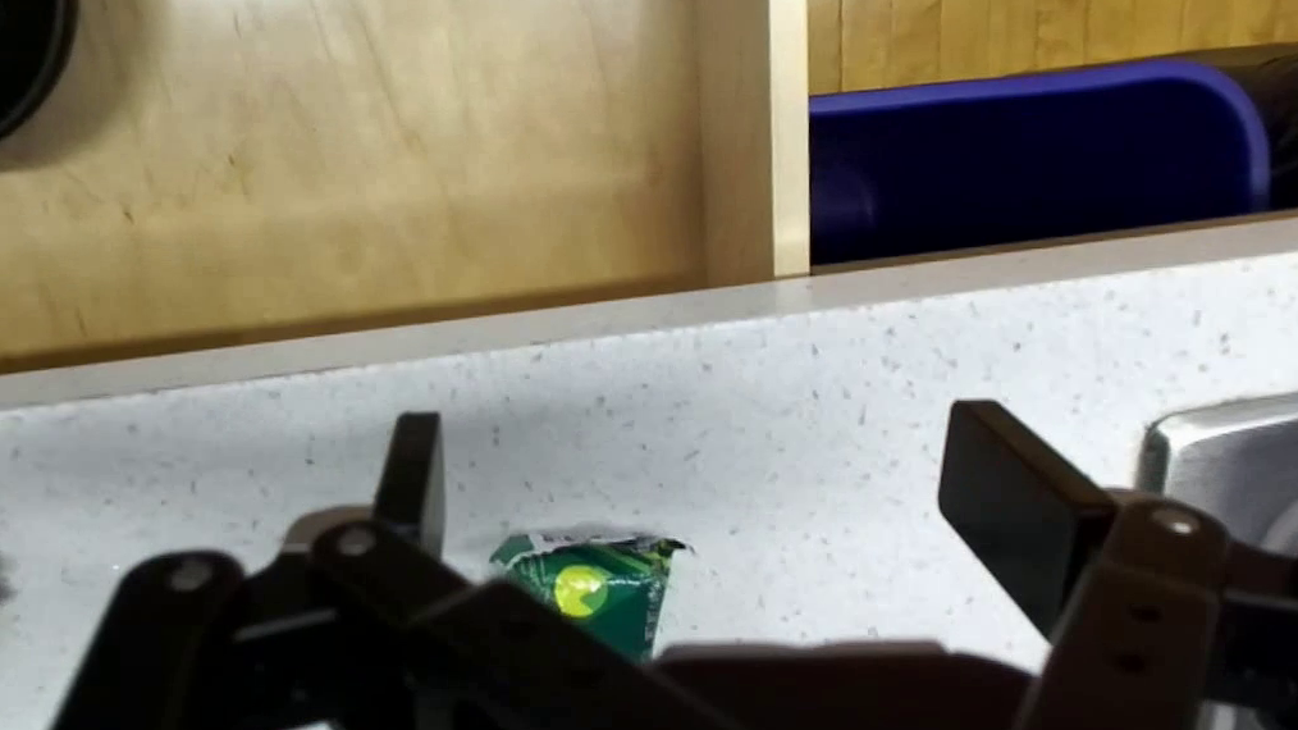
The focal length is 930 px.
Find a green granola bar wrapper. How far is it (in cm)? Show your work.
Pixel: (597, 576)
Edges: (495, 551), (661, 603)
Apparent span = √((661 − 495)² + (603 − 551)²) = 174 px
True span ≈ 4.7 cm
Depth = focal length × true span ÷ apparent span = 930 × 4.7 ÷ 174 = 25.1 cm
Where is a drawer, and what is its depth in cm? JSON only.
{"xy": [426, 106], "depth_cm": 38.0}
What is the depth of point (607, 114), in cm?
38.6
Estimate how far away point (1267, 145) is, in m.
0.63
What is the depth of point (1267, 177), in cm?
62.9
